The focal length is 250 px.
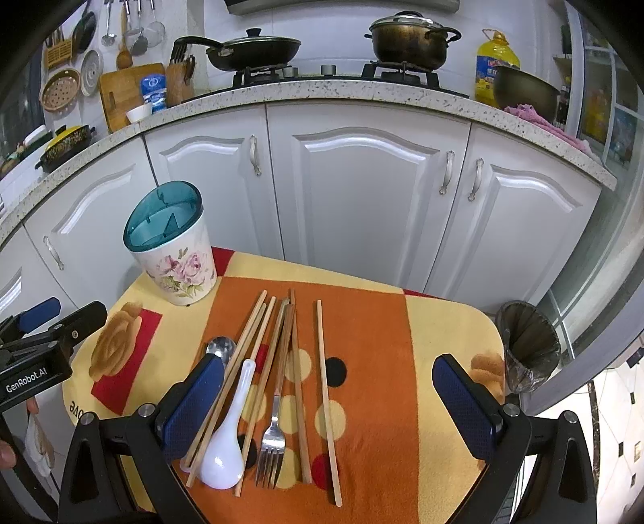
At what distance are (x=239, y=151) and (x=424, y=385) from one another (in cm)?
62.2

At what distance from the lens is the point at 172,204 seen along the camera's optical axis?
0.993 feet

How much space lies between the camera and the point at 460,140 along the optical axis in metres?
0.391

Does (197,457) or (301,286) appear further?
(301,286)

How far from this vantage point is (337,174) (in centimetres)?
53.1

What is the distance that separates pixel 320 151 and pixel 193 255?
0.378m

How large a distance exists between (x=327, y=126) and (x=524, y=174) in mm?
459

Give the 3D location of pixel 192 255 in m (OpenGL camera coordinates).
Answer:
(-0.163, 0.038, -0.274)

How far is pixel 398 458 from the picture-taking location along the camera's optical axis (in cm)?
18.3

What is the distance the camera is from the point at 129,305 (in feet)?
1.043

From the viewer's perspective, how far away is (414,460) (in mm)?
179

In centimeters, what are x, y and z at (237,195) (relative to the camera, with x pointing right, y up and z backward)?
(-24.4, 25.4, -63.3)

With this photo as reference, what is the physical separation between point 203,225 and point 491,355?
398 millimetres

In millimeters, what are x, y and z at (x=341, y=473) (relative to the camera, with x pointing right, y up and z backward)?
(15, -168, -177)

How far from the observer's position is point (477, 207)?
48.7cm

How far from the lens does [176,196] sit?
0.298 m

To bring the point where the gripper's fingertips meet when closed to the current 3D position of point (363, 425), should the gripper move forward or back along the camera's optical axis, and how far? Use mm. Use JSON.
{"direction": "forward", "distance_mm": 81}

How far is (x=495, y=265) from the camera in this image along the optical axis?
58.0 cm

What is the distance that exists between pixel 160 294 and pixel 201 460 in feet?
0.870

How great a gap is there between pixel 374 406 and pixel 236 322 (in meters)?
0.192

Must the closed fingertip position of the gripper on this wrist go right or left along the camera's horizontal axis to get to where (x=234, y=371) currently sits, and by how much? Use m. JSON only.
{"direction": "left", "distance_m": 0.097}

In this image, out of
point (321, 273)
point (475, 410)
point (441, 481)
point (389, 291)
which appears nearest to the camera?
point (475, 410)

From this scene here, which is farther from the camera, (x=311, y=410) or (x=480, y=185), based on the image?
(x=480, y=185)

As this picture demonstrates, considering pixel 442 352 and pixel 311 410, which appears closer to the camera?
pixel 311 410

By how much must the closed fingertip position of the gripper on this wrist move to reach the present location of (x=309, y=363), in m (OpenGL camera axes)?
(-0.017, -0.047, -0.130)

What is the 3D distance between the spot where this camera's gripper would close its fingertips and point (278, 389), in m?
0.132

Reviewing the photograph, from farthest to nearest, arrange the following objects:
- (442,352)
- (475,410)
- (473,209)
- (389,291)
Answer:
(473,209), (389,291), (442,352), (475,410)
